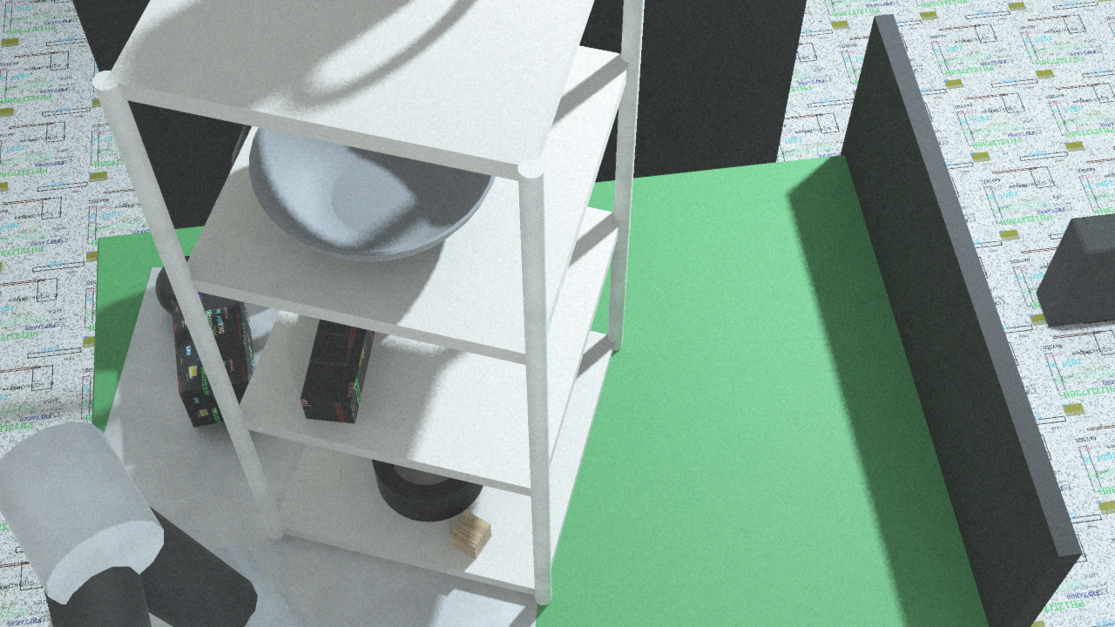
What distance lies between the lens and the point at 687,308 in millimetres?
1623

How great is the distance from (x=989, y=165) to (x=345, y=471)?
1.65 meters

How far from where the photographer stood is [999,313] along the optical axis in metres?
2.58

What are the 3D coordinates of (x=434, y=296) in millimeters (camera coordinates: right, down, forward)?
(-89, -12, 1098)

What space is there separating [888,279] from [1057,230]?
3.866ft

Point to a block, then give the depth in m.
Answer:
[470, 535], 1.432 m

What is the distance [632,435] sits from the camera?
1.54m

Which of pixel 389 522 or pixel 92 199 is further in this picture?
pixel 92 199

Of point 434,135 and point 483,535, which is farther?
point 483,535

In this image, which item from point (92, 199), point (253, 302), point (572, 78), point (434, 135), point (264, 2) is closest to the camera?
point (434, 135)

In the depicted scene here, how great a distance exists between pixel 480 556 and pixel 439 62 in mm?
645

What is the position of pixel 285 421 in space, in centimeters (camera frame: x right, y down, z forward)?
(-23.1, 9.2, 128.7)

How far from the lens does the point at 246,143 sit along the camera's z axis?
1.18 meters

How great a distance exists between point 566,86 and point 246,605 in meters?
0.49

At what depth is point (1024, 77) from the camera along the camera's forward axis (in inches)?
112.71

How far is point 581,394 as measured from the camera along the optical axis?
154.7 centimetres

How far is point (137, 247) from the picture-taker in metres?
1.67

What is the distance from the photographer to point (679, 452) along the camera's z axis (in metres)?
1.53
